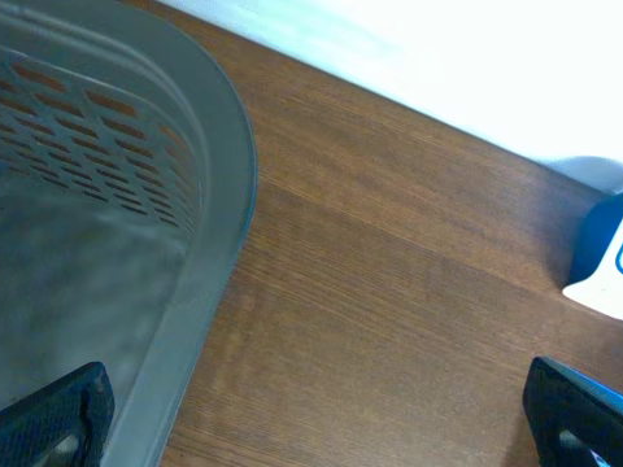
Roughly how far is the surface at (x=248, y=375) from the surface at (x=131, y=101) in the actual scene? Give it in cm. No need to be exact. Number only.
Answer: 29
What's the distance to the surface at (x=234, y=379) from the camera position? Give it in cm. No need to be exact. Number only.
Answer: 40
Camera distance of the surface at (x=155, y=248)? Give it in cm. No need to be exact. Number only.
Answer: 40
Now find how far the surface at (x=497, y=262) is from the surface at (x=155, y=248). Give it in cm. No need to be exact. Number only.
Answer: 36
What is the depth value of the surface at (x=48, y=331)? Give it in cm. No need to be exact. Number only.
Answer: 38
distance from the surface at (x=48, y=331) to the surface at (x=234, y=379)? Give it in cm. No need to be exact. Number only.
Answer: 17
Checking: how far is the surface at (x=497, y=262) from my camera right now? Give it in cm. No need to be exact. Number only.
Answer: 46
